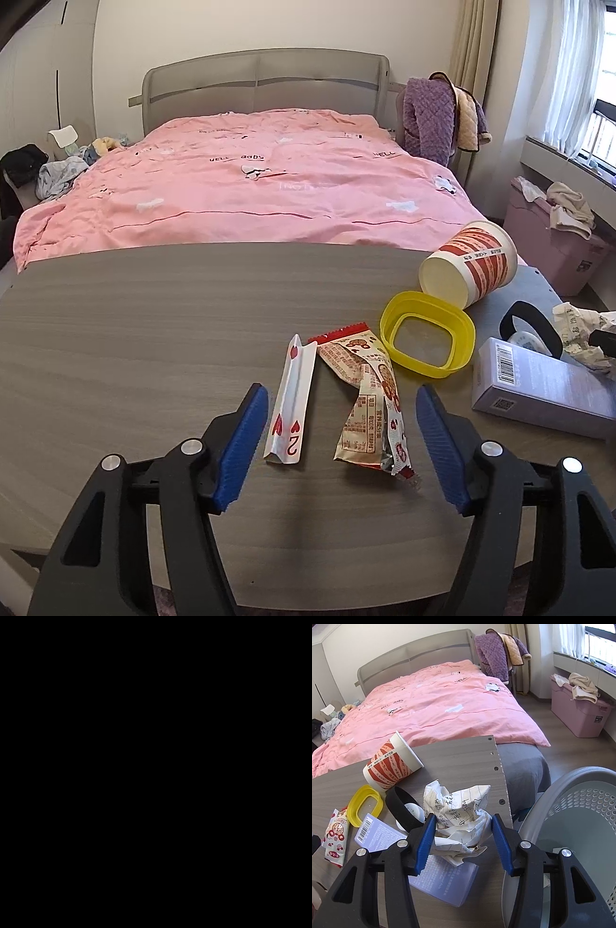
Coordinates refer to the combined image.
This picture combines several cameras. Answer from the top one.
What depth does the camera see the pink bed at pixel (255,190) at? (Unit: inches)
~23.8 in

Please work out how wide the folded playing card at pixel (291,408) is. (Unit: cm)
~1.9 cm

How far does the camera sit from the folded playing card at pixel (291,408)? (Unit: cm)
~16.4 cm

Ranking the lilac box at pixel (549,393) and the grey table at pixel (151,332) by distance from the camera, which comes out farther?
the grey table

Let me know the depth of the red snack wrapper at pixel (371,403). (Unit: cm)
~14.6 cm

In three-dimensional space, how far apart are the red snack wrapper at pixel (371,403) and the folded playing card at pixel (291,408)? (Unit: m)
~0.048 m

